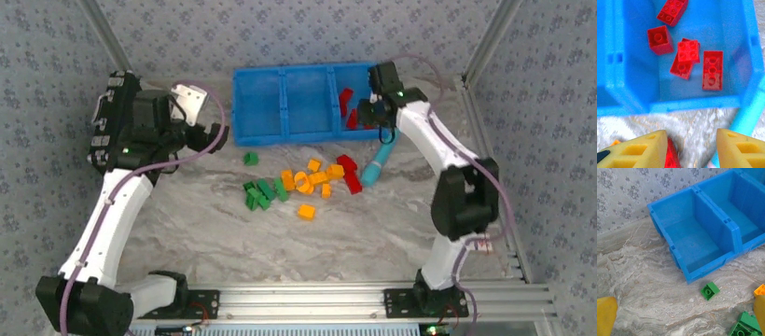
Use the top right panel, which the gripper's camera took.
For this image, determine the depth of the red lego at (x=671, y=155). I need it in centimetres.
About 21.1 cm.
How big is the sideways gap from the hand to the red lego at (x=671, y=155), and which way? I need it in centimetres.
3.1 cm to the left.
